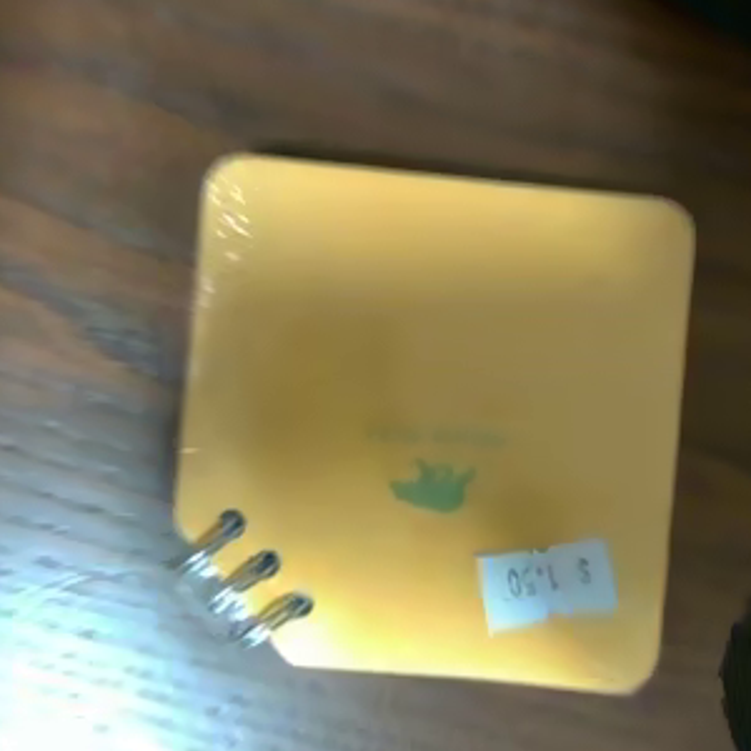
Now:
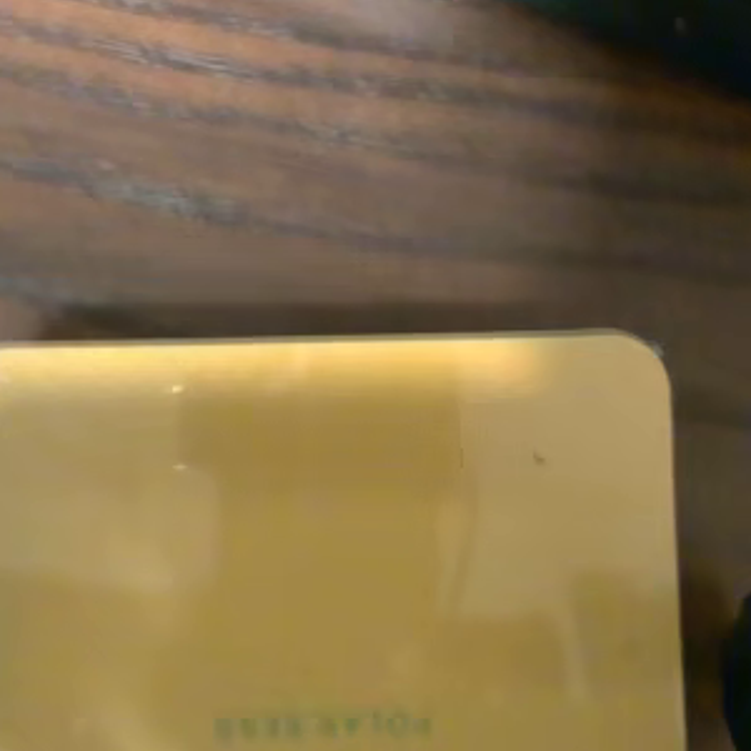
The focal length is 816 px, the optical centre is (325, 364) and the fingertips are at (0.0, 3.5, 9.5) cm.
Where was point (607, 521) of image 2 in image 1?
[639, 327]
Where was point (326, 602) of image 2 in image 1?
[447, 355]
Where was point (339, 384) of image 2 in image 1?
[473, 210]
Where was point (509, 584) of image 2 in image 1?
[569, 359]
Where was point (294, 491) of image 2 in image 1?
[436, 279]
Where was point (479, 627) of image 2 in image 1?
[546, 385]
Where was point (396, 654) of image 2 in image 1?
[488, 395]
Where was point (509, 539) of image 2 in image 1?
[574, 330]
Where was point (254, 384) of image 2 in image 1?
[416, 203]
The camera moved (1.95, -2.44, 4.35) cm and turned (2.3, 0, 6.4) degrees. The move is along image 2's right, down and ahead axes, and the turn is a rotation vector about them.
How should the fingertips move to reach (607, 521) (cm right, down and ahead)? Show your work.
In image 1: (639, 327)
Lens distortion: small
Corrected for the turn = (639, 327) rotated by (-2.3, 0, -6.4) degrees = (634, 325)
Disparity in y = 325 - 521 = -196 px
Pixels from centre = 325 - 364 = -39 px
Depth = (focal length * move down - pixels from centre * move ahead) / disparity = (816 * (-2.44) - (-39) * 4.35) / (-196) = (-1991.04 - (-169.65)) / (-196) = -1821.39 / (-196) = 9.3 cm
Right of the camera = (x - centre x) * depth / focal length = (607 - 325) * 9.3 / 816 = 3.2 cm
Down from the camera = (y - centre y) * depth / focal length = (521 - 364) * 9.3 / 816 = 1.8 cm
From the fingertips = (right, down, depth) - fingertips = (3.2, 1.8, 9.3) - (0.0, 3.5, 9.5) = (3.2, -1.7, -0.2) cm
If I closed now, would that point be between the fingertips? maybe
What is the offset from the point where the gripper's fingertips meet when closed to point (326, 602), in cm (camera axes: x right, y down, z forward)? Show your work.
In image 1: (447, 355)
Lens distortion: small
Corrected for the turn = (447, 355) rotated by (-2.3, 0, -6.4) degrees = (447, 374)
Disparity in y = 374 - 602 = -228 px
Pixels from centre = 374 - 364 = 10 px
Depth = (focal length * move down - pixels from centre * move ahead) / disparity = (816 * (-2.44) - 10 * 4.35) / (-228) = (-1991.04 - 43.5) / (-228) = -2034.54 / (-228) = 8.9 cm
Right of the camera = (x - centre x) * depth / focal length = (326 - 325) * 8.9 / 816 = 0.0 cm
Down from the camera = (y - centre y) * depth / focal length = (602 - 364) * 8.9 / 816 = 2.6 cm
From the fingertips = (right, down, depth) - fingertips = (0.0, 2.6, 8.9) - (0.0, 3.5, 9.5) = (0.0, -0.9, -0.6) cm
If I closed now, would that point be between the fingertips? maybe
